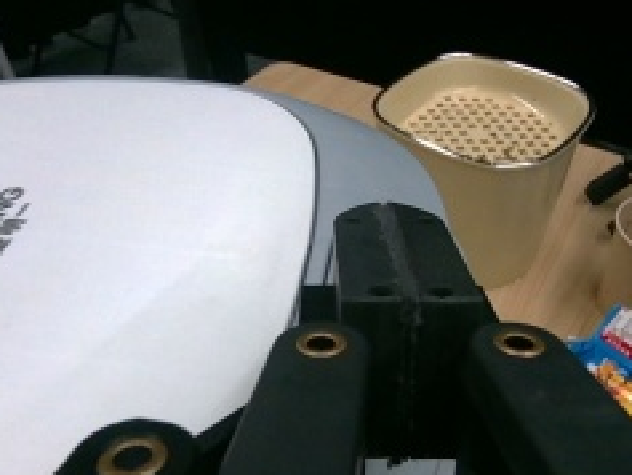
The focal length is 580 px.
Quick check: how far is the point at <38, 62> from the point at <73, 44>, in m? 0.21 m
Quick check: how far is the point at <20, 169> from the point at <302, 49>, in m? 1.51 m
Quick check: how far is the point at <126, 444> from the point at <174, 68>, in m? 2.30 m
